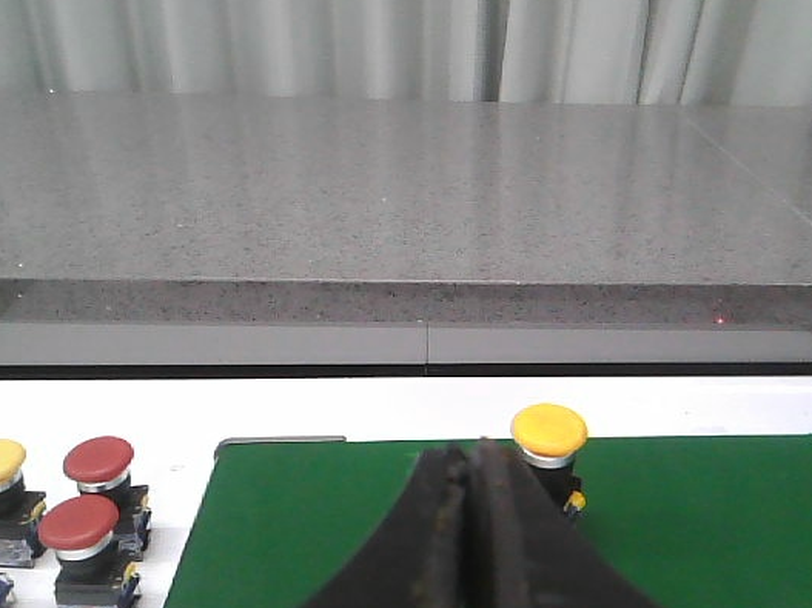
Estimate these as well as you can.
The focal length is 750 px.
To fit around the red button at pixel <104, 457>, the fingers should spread 0.037 m.
